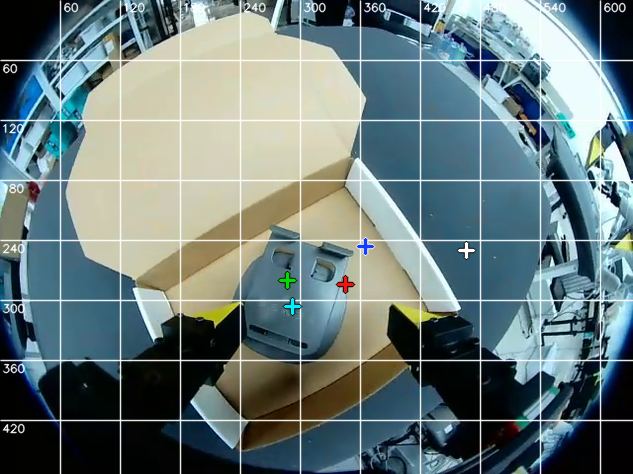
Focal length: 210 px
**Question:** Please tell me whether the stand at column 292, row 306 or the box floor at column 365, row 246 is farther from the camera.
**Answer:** The box floor is further.

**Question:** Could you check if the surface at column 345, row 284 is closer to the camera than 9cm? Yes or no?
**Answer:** No.

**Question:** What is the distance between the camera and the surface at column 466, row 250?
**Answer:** Looks like 17.6cm.

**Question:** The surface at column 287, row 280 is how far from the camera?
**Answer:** It's 13.3cm away.

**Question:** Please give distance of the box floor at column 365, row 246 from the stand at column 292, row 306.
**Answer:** They're about 7.6cm apart.

